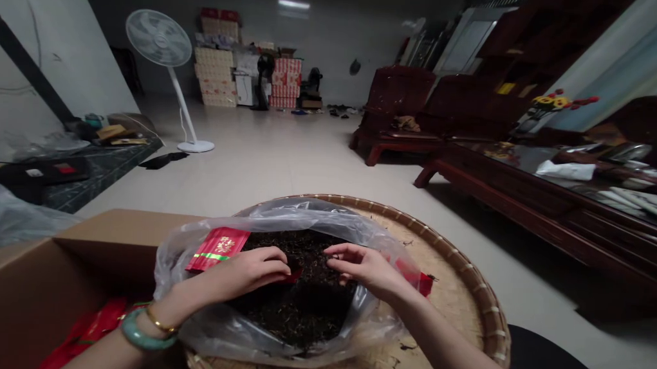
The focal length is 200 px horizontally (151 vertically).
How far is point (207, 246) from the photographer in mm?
366

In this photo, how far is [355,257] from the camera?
0.32 meters

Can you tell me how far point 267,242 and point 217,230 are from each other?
0.381 feet

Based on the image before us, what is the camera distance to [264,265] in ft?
0.81

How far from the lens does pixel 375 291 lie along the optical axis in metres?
0.28

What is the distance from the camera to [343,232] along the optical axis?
437 millimetres

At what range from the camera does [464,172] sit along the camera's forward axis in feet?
4.99

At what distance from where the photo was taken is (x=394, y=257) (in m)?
0.44

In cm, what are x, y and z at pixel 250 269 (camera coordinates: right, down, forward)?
(-10.0, 14.4, 23.6)

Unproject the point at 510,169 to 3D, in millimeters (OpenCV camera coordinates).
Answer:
(1085, -111, 1379)

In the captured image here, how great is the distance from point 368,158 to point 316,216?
1.87m

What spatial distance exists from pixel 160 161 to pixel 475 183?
240.7 cm

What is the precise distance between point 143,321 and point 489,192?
5.485 feet

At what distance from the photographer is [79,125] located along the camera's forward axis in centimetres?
140.0

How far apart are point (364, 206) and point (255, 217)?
447 millimetres

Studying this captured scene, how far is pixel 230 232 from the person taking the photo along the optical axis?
399 mm

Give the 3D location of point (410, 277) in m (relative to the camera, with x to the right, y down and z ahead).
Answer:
(0.169, 0.259, 0.426)

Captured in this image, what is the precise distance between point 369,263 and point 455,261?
1.324ft
